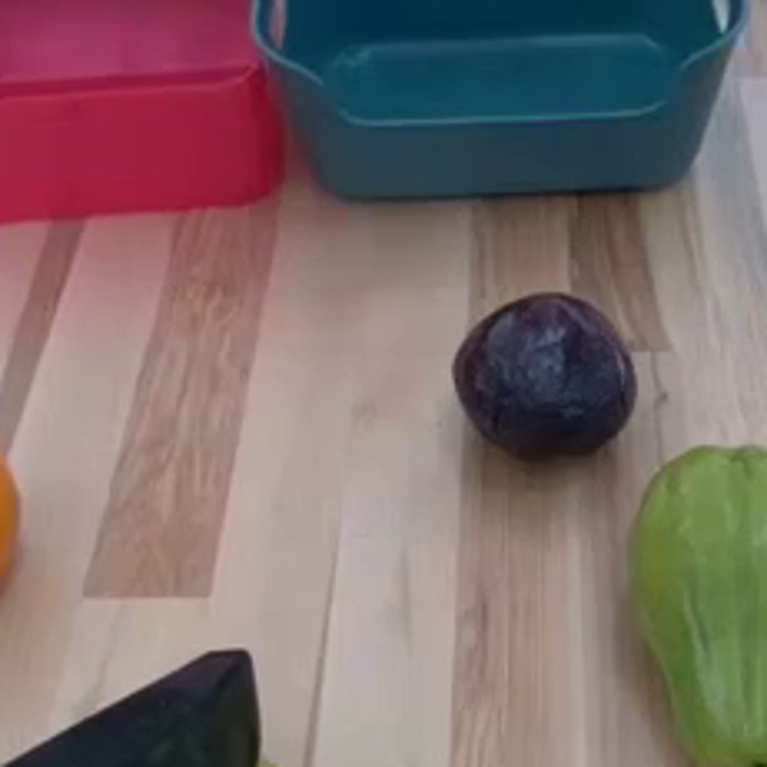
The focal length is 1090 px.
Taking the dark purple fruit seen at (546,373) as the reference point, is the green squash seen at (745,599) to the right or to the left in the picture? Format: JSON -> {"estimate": "right"}
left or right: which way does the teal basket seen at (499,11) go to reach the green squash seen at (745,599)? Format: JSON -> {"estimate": "right"}
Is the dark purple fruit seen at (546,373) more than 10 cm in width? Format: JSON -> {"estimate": false}
